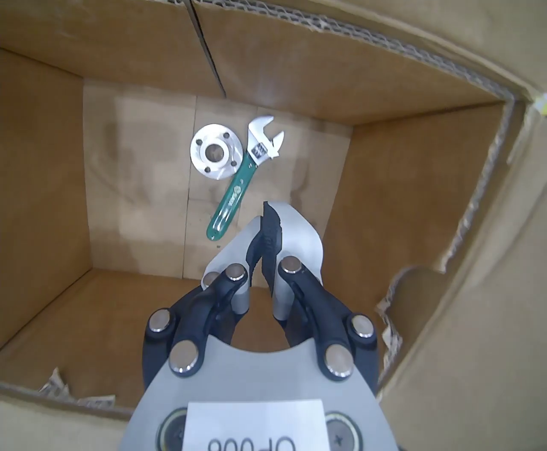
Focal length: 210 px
[request] Give the depth of the point at 475,62 relative to the camera.
A. 42 mm B. 79 mm
[reply] B. 79 mm
[request] The point at 442,82 and the point at 311,183: how much farther off is the second one?
A. 145 mm B. 300 mm C. 1275 mm D. 618 mm
[reply] A. 145 mm
[request] Tell me if the point at 414,91 is beyond 50 mm from the camera.
A. No B. Yes
[reply] B. Yes
